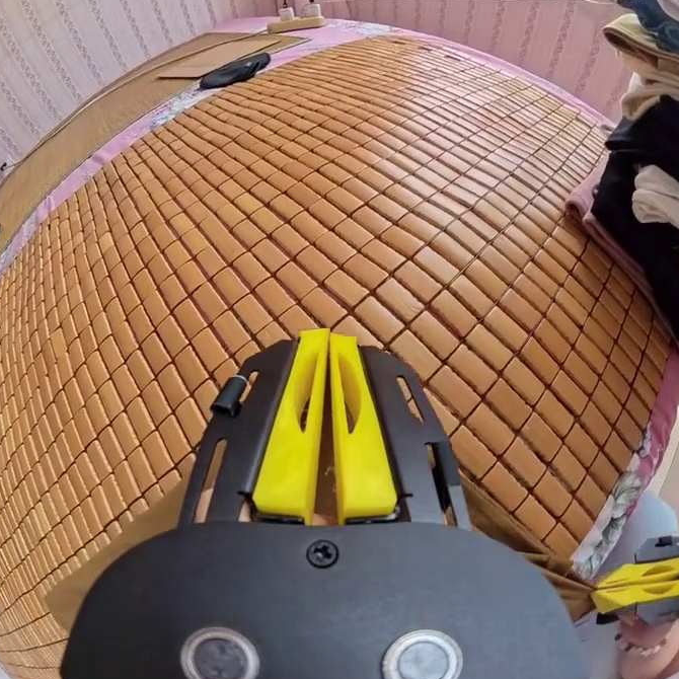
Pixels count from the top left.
[request] What depth does the camera see the garment at (532, 547) at? Use inches.
[reply] 6.6 in
[request] What is the distance between the camera and point (404, 192)? Use inches.
[reply] 11.7 in
[request] Checking: how far is point (351, 106) from my camera right now? Use inches.
[reply] 14.7 in
